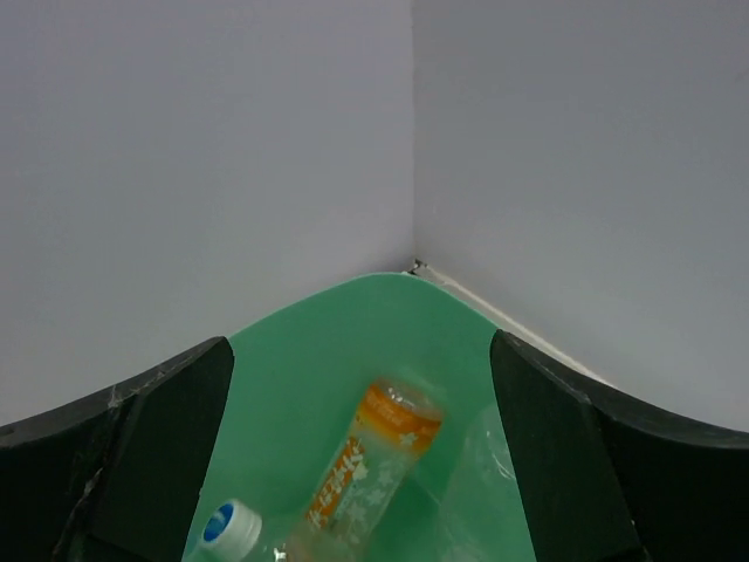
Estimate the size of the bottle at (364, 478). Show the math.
True size ≈ 12.8 cm
Edges: (332, 537), (415, 387)
Size in pixels = sqrt((415 - 332)^2 + (537 - 387)^2) = 171 px
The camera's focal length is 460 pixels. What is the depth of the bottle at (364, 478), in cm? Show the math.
Distance from the camera = focal length * true size / size in pixels = 460 * 12.8 / 171 = 34.4 cm
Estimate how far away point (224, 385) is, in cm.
14.1
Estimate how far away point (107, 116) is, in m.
0.385
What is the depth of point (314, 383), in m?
0.353
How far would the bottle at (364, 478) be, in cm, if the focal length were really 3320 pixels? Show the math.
Distance from the camera = focal length * true size / size in pixels = 3320 * 12.8 / 171 = 248.5 cm
